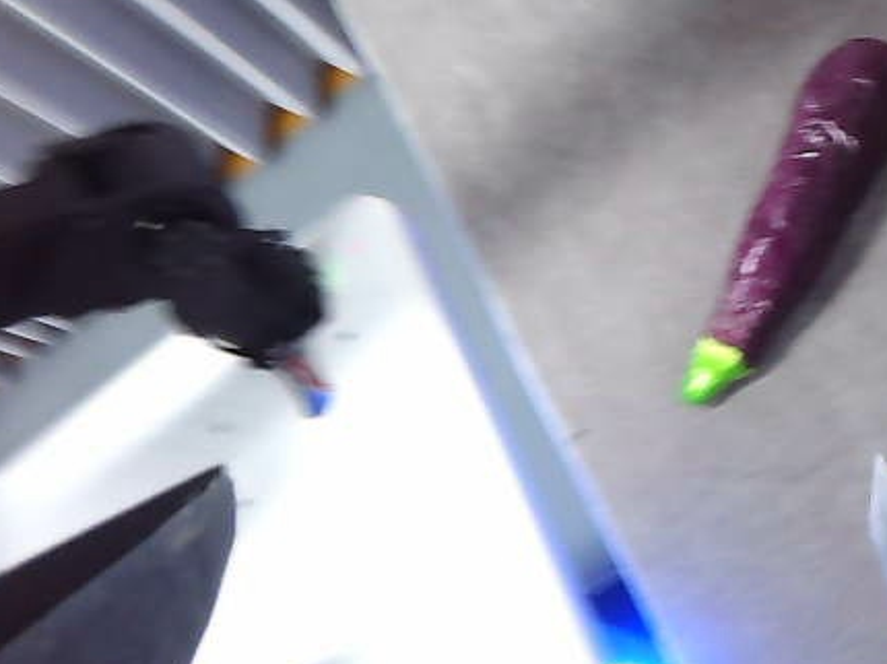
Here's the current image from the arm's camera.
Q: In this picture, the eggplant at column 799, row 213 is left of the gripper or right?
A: Right, no doubt.
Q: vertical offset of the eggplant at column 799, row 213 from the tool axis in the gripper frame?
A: The gripper should go 28 millimeters down.
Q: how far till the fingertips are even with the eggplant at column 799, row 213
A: 252 millimeters more.
